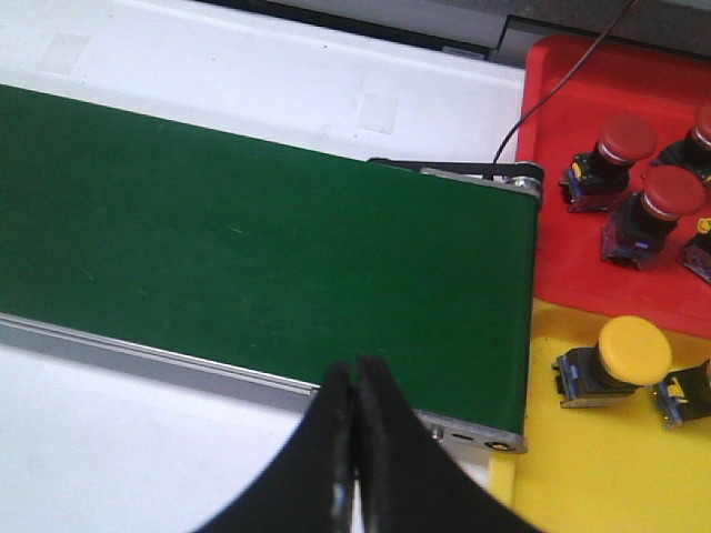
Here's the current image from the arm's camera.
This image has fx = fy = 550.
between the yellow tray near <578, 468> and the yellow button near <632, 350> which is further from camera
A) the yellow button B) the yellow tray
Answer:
B
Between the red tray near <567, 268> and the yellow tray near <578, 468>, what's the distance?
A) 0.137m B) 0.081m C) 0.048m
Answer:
A
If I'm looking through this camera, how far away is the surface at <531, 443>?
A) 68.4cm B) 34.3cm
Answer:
B
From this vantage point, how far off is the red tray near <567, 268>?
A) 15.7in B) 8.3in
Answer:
A
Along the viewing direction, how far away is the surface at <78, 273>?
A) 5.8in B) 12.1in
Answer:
B
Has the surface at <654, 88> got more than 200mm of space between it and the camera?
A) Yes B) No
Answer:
A
